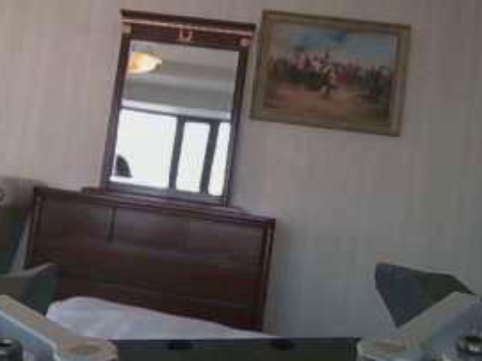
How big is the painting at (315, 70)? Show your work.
Actual size: about 78.0 cm
Opposite edges: (258, 64), (405, 80)
Apparent size = sqrt((405 - 258)^2 + (80 - 64)^2) = 148 px
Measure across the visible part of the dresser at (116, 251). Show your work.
Actual size: about 112.1 cm
Opposite edges: (29, 239), (266, 272)
Apparent size = sqrt((266 - 29)^2 + (272 - 239)^2) = 239 px
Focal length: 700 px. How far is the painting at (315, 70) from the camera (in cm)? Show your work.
Distance from the camera = focal length * actual size / apparent size = 700 * 78.0 / 148 = 368.9 cm
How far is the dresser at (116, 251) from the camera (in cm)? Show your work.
Distance from the camera = focal length * actual size / apparent size = 700 * 112.1 / 239 = 328.3 cm
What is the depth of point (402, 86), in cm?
370.9
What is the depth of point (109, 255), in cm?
326.7
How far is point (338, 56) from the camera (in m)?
3.75
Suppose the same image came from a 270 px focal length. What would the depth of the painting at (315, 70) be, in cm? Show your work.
Distance from the camera = focal length * actual size / apparent size = 270 * 78.0 / 148 = 142.3 cm
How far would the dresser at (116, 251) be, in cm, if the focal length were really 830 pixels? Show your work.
Distance from the camera = focal length * actual size / apparent size = 830 * 112.1 / 239 = 389.3 cm
